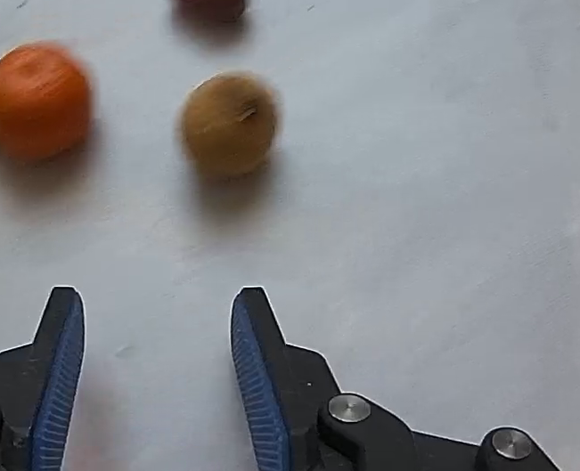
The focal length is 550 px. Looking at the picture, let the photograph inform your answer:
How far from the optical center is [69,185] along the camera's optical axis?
0.150 meters

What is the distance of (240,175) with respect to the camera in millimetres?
152

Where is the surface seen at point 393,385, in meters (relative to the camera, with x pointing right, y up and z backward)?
(0.027, -0.037, -0.133)

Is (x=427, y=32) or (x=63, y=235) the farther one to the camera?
(x=427, y=32)

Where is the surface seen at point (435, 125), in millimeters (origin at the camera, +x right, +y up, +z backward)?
(44, 31, -158)

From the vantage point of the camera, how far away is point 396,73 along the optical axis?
164 millimetres

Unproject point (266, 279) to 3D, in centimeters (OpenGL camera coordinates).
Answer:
(-0.6, -1.1, -14.2)

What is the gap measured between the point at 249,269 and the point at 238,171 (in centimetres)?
2.6

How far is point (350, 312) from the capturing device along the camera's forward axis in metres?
0.139

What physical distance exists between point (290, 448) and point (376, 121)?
10.5cm

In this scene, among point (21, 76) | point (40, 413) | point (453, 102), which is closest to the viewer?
point (40, 413)

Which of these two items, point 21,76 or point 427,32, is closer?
point 21,76

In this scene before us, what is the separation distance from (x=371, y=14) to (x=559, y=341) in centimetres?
11.7

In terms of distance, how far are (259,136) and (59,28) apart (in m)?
0.093

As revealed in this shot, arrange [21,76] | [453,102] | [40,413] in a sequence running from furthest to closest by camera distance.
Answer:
[453,102]
[21,76]
[40,413]

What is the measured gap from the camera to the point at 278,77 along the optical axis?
6.43 inches

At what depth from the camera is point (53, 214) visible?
147 millimetres

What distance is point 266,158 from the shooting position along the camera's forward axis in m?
0.154

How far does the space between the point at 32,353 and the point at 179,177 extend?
74mm

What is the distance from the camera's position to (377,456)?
7.5cm

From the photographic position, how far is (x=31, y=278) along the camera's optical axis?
0.140 m

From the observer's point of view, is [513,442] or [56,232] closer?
[513,442]

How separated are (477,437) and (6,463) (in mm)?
108
